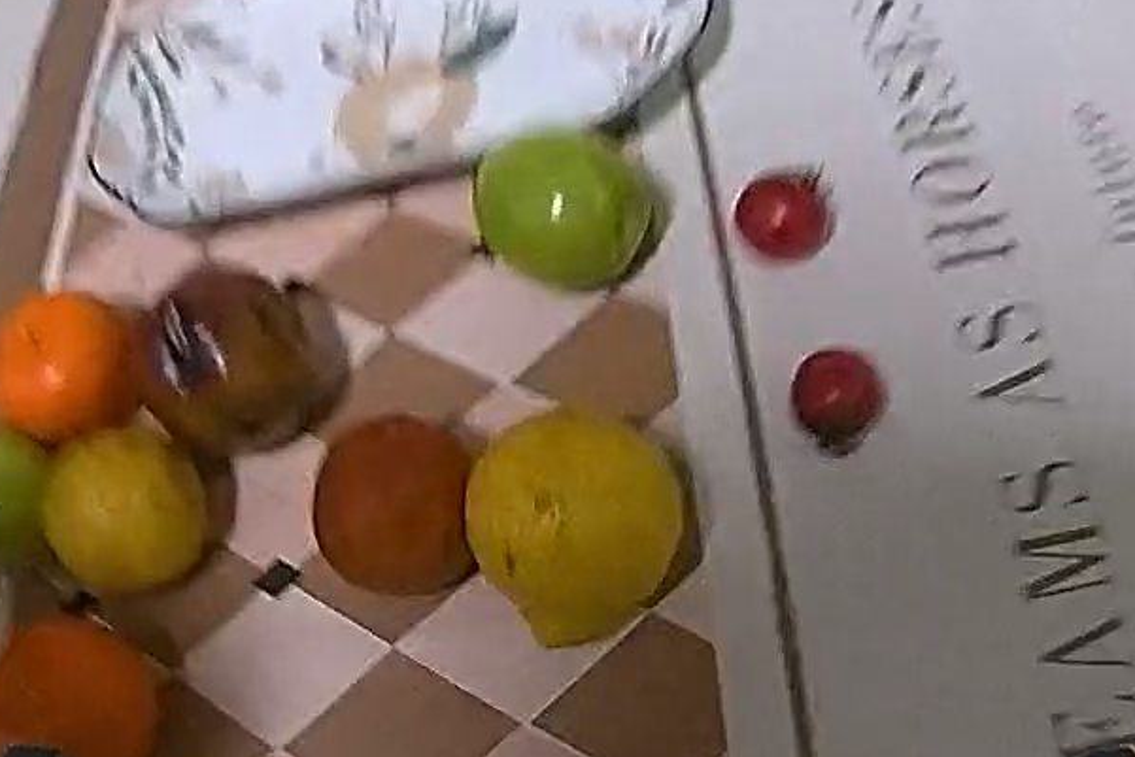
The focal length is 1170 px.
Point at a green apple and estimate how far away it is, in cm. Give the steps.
Position in the image: (559, 202)
Opposite edges: (474, 210), (656, 210)
Apparent span = 656 - 474 = 182 px
Real span ≈ 6.2 cm
Distance = focal length × real span / apparent span = 1170 × 6.2 / 182 = 39.9 cm
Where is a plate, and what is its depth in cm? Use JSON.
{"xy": [391, 50], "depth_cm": 49.2}
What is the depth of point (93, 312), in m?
0.42
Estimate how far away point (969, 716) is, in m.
0.32
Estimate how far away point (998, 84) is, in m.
0.42
